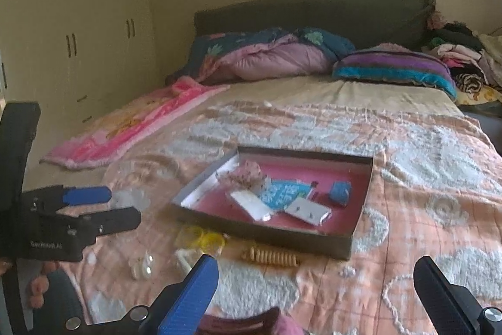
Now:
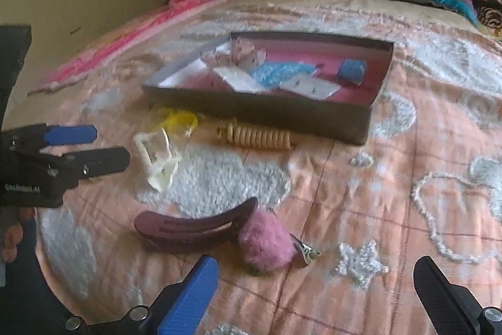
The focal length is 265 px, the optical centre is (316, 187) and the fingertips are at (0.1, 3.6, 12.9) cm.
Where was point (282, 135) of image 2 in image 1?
[290, 257]
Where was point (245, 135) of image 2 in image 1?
[263, 256]
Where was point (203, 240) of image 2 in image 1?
[243, 333]
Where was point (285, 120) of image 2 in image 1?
[291, 242]
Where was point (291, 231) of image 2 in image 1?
[302, 326]
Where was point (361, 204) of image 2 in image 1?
[347, 305]
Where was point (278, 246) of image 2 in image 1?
out of view
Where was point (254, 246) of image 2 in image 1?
out of view
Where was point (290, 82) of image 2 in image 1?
[292, 207]
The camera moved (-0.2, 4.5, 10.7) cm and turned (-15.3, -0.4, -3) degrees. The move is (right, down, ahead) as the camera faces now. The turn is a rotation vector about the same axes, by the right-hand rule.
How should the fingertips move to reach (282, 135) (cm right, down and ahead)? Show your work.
In image 1: (290, 257)
Lens distortion: too large to triangulate
Estimated depth ≈ 24.1 cm
Right of the camera = (x − centre x) × depth / focal length = (282 − 316) × 24.1 / 265 = -3.1 cm
Down from the camera = (y − centre y) × depth / focal length = (135 − 187) × 24.1 / 265 = -4.7 cm
Offset = (right, down, depth) − fingertips = (-3.1, -4.7, 24.1) − (0.1, 3.6, 12.9) = (-3.2, -8.3, 11.2) cm
Between the fingers? no
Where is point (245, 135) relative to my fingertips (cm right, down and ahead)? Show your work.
In image 1: (263, 256)
Lens distortion: too large to triangulate
Estimated depth ≈ 24.2 cm
Right of the camera ≈ -6.7 cm
Down from the camera ≈ -5.0 cm
Offset = (right, down, depth) − fingertips = (-6.7, -5.0, 24.2) − (0.1, 3.6, 12.9) = (-6.8, -8.6, 11.3) cm
Between the fingers? no
